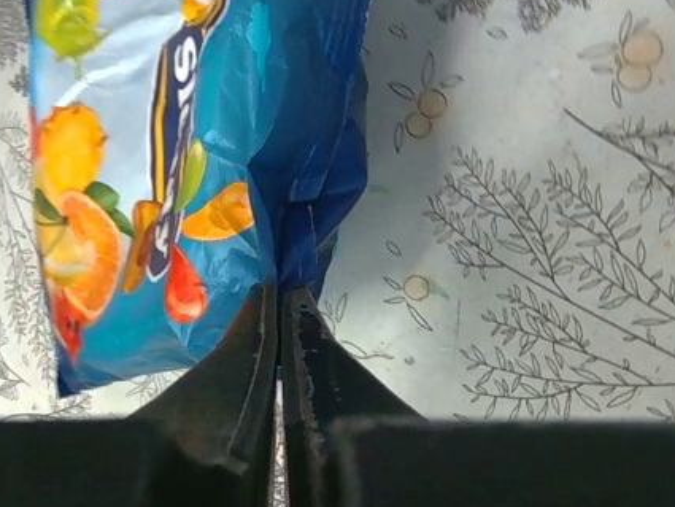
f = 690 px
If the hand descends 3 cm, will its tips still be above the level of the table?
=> yes
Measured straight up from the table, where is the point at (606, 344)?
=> Its height is 0.0 cm.
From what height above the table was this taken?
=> The camera is at 20.8 cm.
